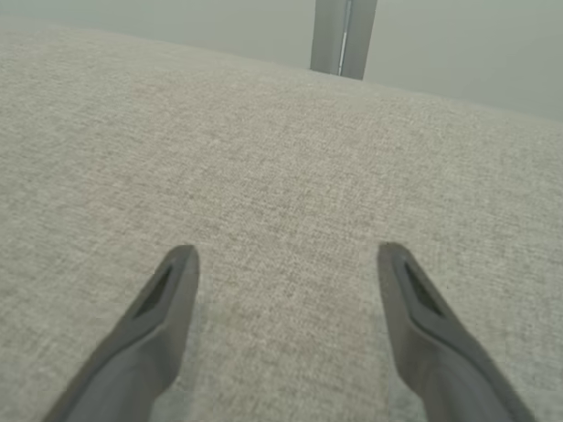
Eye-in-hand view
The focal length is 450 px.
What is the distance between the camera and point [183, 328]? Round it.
4 in.
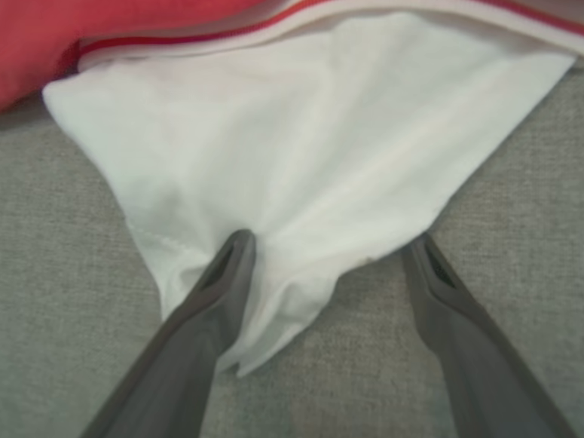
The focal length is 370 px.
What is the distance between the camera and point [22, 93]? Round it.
5 in.
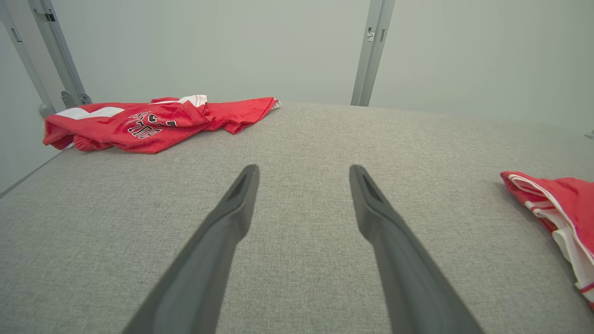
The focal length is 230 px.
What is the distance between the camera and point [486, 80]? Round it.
30 in.
